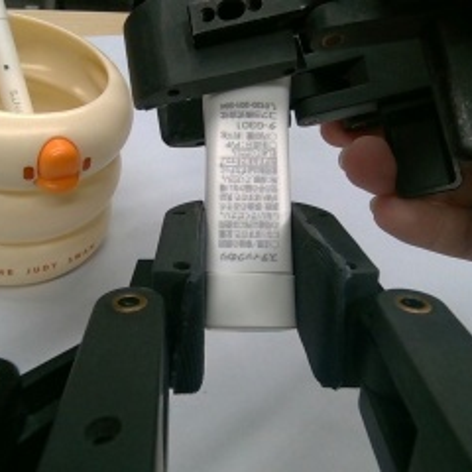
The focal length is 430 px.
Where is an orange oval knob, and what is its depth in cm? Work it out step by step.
Pixel: (56, 162)
Opposite edges: (57, 192), (62, 137)
Size in pixels = sqrt((62 - 57)^2 + (192 - 137)^2) = 55 px
Real size: about 2.1 cm
Depth = focal length * real size / size in pixels = 430 * 2.1 / 55 = 16.4 cm
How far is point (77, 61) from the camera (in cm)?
20.9
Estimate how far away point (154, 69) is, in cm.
10.0
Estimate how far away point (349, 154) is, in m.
0.135
